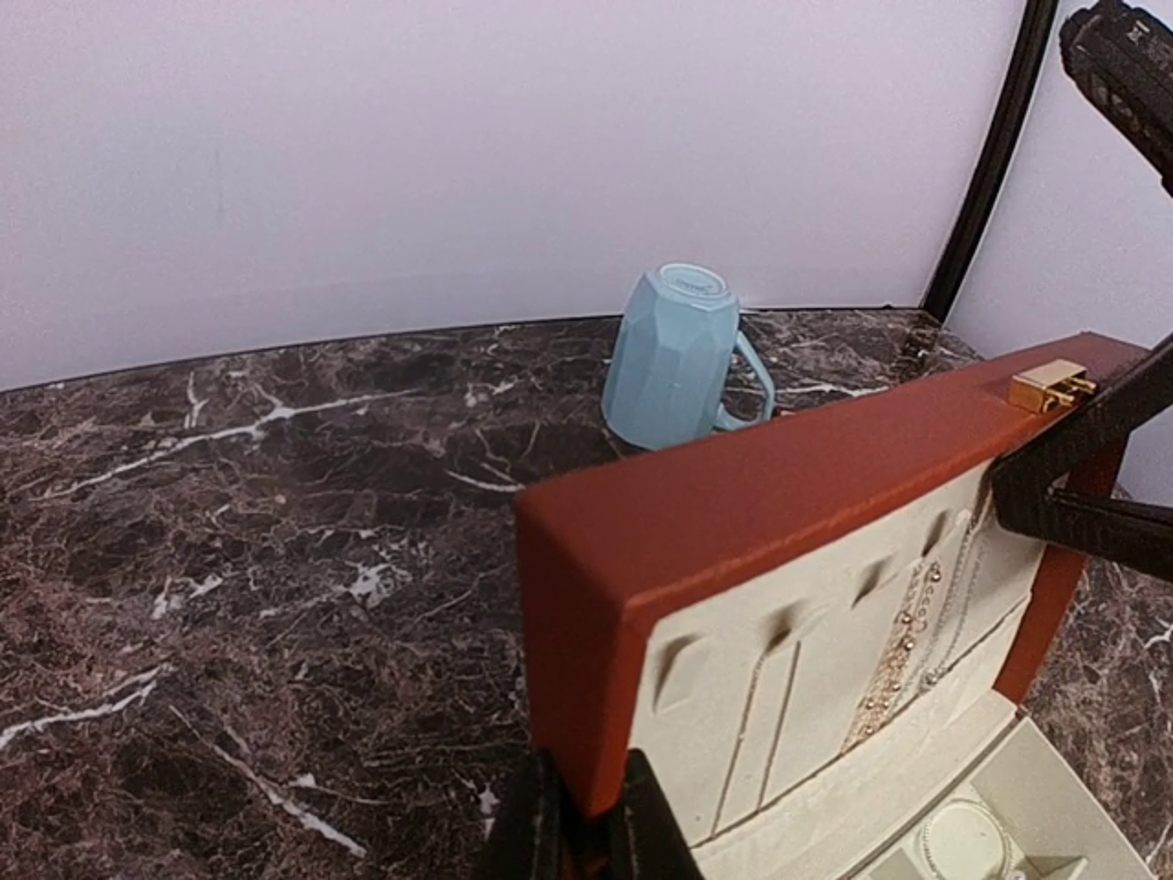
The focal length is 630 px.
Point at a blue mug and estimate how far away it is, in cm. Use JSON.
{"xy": [679, 340], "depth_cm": 37.5}
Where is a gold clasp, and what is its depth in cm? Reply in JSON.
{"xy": [1060, 384], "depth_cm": 11.5}
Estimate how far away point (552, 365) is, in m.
0.489
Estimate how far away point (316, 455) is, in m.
0.379
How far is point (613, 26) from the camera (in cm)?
42.0
